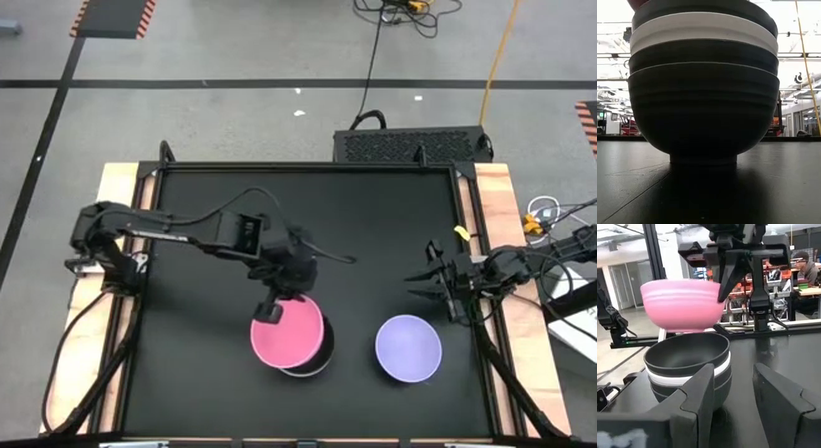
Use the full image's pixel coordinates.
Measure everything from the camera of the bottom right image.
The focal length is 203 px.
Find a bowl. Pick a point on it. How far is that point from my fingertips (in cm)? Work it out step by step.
Where the fingertips would meet: at (732, 371), depth ≈ 10.9 cm
Bowl: at (682, 301), depth ≈ 29.1 cm
Forward = object depth − fingertip depth = 29.1 − 10.9 = 18.2 cm
Right of the fingertips ≈ -5.6 cm
Down from the fingertips ≈ -7.0 cm
Total distance = √(forward² + right² + down²) = √(18.2² + (-5.6)² + (-7.0)²) = 20.3 cm
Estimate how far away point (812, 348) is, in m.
0.604
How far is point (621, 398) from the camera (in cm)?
47.6
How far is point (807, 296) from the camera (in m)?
2.526
